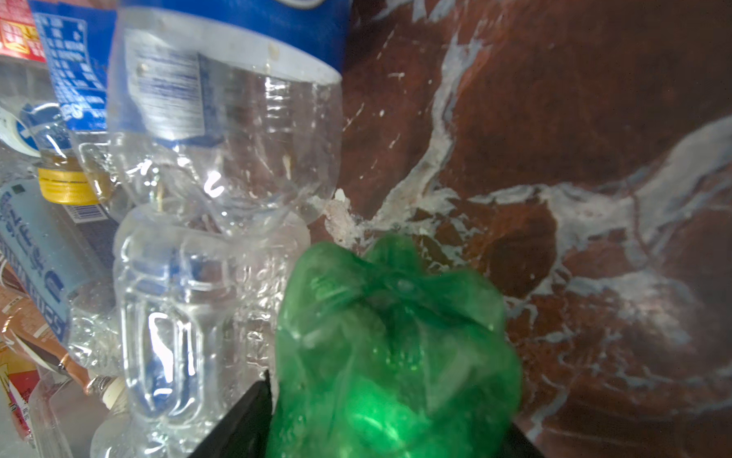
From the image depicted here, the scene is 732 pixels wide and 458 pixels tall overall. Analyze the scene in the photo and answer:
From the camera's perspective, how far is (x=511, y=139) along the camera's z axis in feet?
0.27

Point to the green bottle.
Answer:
(392, 320)

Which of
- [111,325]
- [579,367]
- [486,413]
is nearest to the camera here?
[486,413]

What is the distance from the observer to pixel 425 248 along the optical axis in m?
0.10

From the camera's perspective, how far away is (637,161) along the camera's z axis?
70 mm

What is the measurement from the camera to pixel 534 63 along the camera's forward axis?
77mm

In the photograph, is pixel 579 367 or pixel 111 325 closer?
pixel 579 367

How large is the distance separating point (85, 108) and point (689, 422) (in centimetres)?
22.2

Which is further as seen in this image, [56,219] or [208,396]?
[56,219]

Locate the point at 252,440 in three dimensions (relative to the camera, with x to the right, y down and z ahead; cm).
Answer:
(-3.1, 5.4, 7.4)

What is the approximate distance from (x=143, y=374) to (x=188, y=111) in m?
0.08

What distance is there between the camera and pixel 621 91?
0.07m

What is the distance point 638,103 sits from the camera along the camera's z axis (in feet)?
0.23

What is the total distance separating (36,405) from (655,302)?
15.13 inches

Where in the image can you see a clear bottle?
(201, 295)

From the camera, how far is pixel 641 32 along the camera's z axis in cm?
6.7

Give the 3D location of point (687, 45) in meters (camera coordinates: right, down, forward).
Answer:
(0.071, -0.038, 0.063)

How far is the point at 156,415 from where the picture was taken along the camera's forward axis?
88mm

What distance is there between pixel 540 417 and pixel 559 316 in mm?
34
